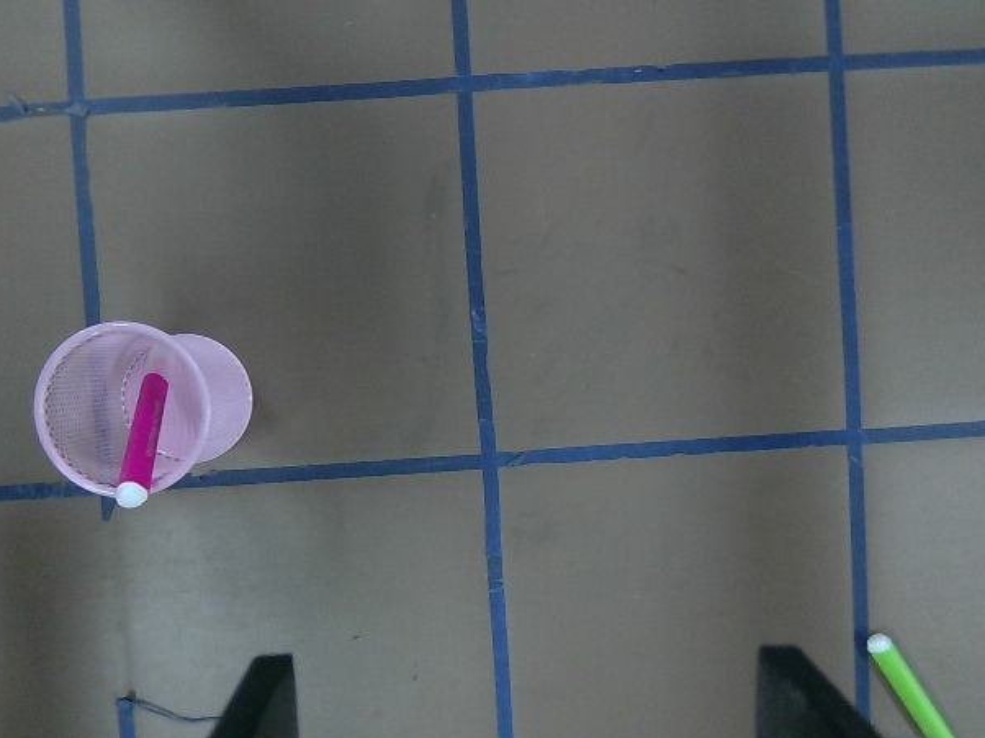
Tell me which way, left or right, the TCP should go for the pink pen. Return JSON.
=> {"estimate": "left"}
